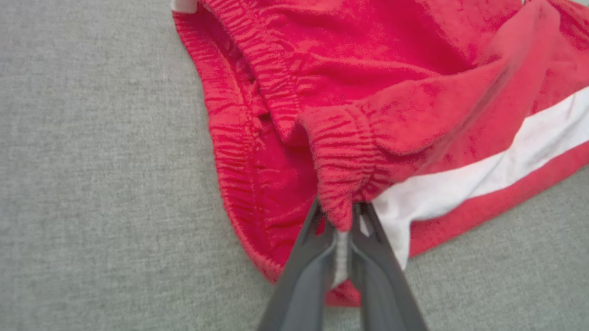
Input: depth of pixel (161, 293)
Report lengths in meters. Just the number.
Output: 0.113
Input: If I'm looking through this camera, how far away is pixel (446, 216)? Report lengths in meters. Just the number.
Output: 0.139
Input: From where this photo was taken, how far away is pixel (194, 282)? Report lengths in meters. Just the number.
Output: 0.116
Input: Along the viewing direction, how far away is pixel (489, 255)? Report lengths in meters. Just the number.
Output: 0.140
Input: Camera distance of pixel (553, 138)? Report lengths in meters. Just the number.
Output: 0.163
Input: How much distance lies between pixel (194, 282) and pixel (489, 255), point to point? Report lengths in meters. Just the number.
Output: 0.133
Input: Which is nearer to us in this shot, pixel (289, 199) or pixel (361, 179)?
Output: pixel (361, 179)
